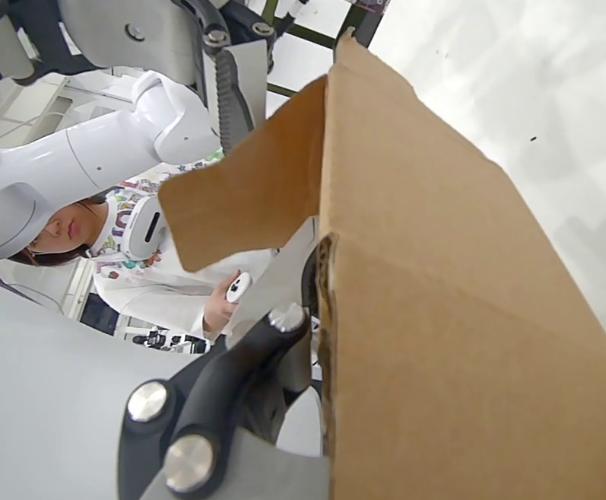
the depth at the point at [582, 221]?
7.5 inches.
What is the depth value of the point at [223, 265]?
35.5 inches.
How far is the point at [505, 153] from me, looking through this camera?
9.9 inches.
